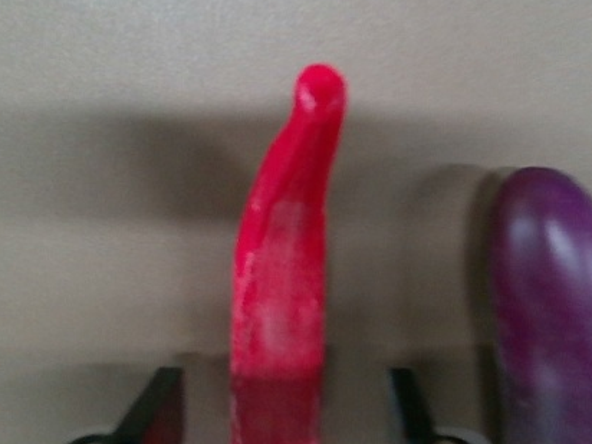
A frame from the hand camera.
How do the point at (454, 48) and the point at (444, 313) compare, which is closer to the camera?
the point at (454, 48)
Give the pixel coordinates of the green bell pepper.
no green bell pepper visible
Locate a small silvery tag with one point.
not visible
